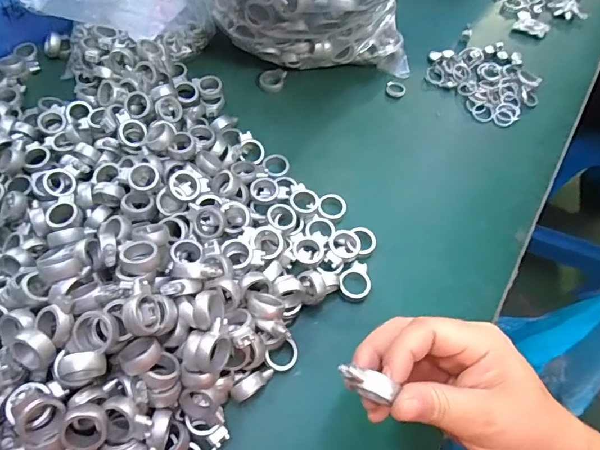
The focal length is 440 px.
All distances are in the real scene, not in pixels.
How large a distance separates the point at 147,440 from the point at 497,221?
347mm

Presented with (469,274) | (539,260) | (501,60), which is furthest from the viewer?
(539,260)

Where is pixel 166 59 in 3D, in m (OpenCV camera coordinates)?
(-0.140, -0.172, 0.449)

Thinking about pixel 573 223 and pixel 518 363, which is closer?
pixel 518 363

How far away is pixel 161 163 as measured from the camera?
374 millimetres

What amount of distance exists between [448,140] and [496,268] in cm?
14.1

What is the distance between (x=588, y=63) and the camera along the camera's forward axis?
53.5cm

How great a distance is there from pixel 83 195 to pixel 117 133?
0.07 meters

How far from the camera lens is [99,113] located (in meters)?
0.41

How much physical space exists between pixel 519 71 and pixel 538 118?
62mm

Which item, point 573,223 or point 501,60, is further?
point 573,223

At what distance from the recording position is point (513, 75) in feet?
1.66

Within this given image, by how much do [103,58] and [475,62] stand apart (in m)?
0.40

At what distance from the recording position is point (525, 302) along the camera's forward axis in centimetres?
128.4

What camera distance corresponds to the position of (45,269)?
275 mm

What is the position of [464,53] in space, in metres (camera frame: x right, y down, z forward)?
(0.185, -0.195, 0.520)

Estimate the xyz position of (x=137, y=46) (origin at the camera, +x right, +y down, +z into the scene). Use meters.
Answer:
(-0.166, -0.182, 0.438)

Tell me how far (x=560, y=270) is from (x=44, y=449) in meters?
1.25

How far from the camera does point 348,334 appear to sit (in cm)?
35.8

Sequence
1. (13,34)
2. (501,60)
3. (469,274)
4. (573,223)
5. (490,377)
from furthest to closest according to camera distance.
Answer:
1. (573,223)
2. (501,60)
3. (13,34)
4. (469,274)
5. (490,377)

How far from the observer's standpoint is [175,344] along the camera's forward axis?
292 mm

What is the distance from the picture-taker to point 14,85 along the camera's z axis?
443 mm

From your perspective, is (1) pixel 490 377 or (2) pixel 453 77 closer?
(1) pixel 490 377
